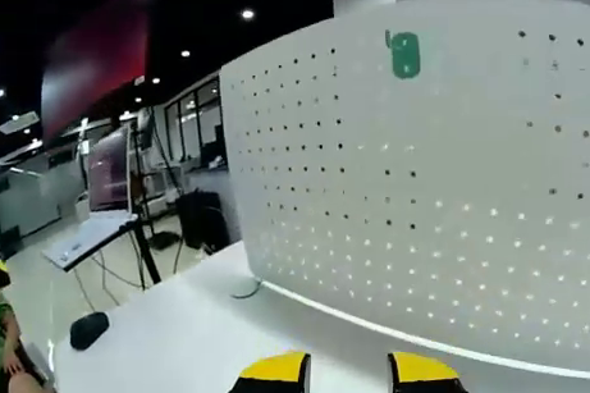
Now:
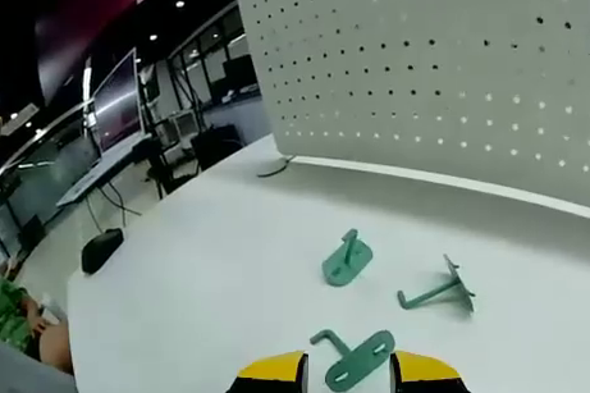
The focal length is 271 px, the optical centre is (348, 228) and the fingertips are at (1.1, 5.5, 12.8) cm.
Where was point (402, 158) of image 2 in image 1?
[368, 305]
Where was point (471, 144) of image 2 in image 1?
[435, 298]
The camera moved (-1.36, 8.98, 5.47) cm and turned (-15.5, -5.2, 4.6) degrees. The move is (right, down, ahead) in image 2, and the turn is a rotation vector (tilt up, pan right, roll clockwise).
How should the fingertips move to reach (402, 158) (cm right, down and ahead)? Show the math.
Same point in image 1: (368, 305)
Lens distortion: too large to triangulate
Depth by eye ~ 30.0 cm
Right of the camera ~ 6.2 cm
Down from the camera ~ -8.0 cm
From the fingertips = (right, down, depth) - fingertips = (6.2, -8.0, 30.0) - (1.1, 5.5, 12.8) = (5.1, -13.5, 17.2) cm
If I closed now, would that point be between the fingertips? no
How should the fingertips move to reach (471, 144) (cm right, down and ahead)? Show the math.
Same point in image 1: (435, 298)
Lens distortion: too large to triangulate
Depth by eye ~ 24.0 cm
Right of the camera ~ 12.2 cm
Down from the camera ~ -8.3 cm
From the fingertips = (right, down, depth) - fingertips = (12.2, -8.3, 24.0) - (1.1, 5.5, 12.8) = (11.1, -13.8, 11.2) cm
If I closed now, would that point be between the fingertips? no
